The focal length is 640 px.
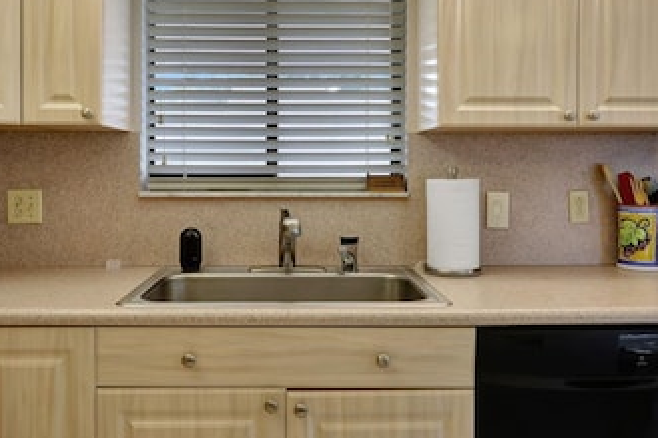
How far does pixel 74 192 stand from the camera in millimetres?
2094

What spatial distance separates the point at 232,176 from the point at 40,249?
26.4 inches

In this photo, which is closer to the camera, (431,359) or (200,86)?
(431,359)

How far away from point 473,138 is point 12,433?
5.19 ft

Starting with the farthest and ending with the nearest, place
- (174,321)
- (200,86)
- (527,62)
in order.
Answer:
(200,86), (527,62), (174,321)

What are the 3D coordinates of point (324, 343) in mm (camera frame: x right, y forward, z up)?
(-13, 1513, -285)

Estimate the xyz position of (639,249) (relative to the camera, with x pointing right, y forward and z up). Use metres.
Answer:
(0.98, 2.08, -0.09)

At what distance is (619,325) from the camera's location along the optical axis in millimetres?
1553

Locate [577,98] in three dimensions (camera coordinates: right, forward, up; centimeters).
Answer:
(71, 185, 35)

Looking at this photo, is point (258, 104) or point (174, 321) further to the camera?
point (258, 104)

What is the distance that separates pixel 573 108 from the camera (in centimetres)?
185

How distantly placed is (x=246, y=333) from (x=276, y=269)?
0.61 meters

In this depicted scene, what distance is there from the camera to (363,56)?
220 centimetres

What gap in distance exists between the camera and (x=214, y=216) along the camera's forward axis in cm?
214

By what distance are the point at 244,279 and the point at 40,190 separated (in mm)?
739

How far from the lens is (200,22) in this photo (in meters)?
2.15

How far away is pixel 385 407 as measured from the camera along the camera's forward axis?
1525 millimetres

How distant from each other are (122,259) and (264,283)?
1.60ft

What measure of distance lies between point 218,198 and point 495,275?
0.92 meters

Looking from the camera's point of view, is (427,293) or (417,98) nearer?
(427,293)

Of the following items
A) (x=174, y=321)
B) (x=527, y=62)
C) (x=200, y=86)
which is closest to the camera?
(x=174, y=321)

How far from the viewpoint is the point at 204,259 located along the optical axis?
2143mm

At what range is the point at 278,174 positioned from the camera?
2.23m
